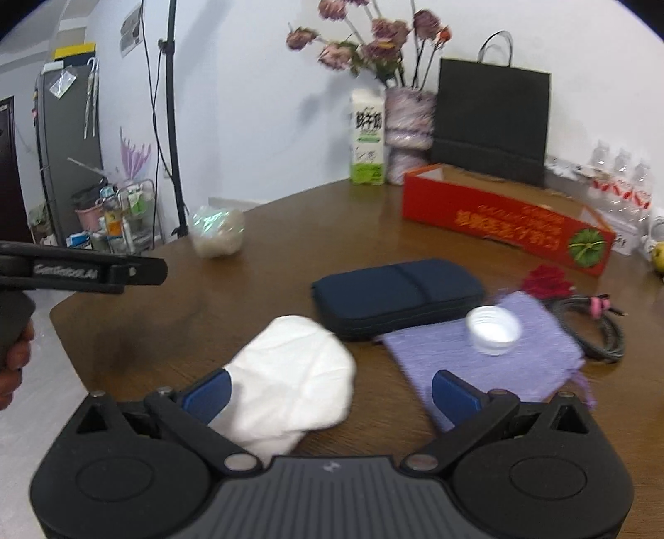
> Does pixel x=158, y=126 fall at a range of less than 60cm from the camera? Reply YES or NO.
NO
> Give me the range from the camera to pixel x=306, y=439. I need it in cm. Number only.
15.0
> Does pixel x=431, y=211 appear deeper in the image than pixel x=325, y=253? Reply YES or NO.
YES
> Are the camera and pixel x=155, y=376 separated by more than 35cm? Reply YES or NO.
NO
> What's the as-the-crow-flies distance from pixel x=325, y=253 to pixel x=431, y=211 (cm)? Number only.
18.6
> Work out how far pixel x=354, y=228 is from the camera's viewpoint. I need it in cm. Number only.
41.7
